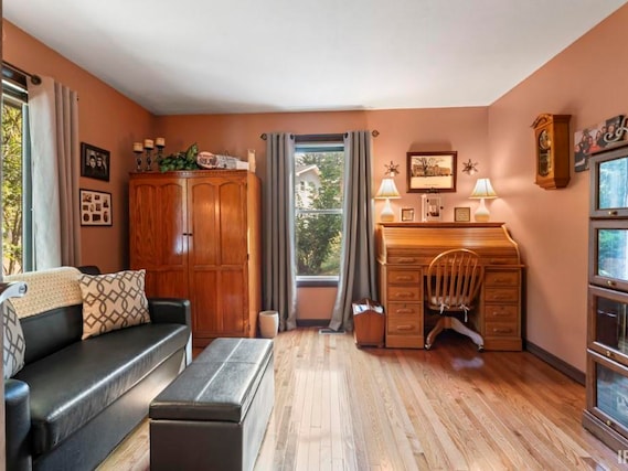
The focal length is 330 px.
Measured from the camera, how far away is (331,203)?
4025mm

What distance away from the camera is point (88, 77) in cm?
291

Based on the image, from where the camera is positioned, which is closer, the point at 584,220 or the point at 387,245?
the point at 584,220

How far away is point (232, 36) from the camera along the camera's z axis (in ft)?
7.73

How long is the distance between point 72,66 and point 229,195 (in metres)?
1.59

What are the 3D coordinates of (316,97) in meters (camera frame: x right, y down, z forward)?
(0.02, -1.43, 3.46)

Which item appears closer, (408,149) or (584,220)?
(584,220)

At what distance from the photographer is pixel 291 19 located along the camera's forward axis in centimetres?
216

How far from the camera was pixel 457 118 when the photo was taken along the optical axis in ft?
12.3

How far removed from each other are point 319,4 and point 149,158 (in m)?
2.51

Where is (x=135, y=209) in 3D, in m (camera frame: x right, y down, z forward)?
(-1.74, -0.26, 3.28)

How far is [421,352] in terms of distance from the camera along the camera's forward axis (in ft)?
10.1

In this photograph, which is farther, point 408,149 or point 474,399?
point 408,149

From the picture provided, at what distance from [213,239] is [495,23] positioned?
283 cm

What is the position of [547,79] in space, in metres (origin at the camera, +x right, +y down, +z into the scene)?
(1.94, -1.29, 2.74)

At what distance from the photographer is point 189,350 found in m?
2.61

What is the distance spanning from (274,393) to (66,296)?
151cm

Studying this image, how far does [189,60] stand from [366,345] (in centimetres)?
296

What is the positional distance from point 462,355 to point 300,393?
1.59 meters

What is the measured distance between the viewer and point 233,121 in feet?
12.9

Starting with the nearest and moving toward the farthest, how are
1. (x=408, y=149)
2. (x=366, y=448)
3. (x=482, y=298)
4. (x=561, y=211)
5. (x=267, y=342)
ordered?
(x=366, y=448), (x=267, y=342), (x=561, y=211), (x=482, y=298), (x=408, y=149)

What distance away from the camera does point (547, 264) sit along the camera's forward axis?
9.17 feet

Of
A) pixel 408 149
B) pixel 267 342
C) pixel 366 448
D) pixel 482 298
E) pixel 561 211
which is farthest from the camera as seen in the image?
pixel 408 149
